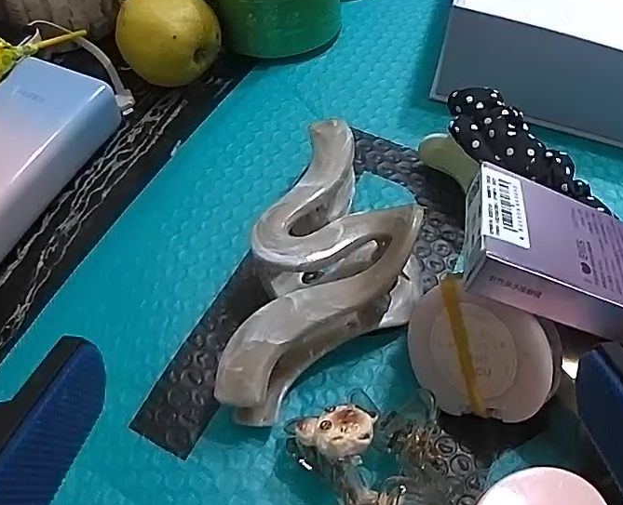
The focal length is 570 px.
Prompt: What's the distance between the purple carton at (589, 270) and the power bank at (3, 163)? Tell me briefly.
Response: About 24 centimeters apart.

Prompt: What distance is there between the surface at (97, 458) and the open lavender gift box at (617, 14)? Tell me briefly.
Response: About 41 centimeters.

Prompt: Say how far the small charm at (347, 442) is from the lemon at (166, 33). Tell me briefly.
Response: Roughly 21 centimeters.

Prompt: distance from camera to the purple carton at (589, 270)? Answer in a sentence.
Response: It's 16 centimeters away.

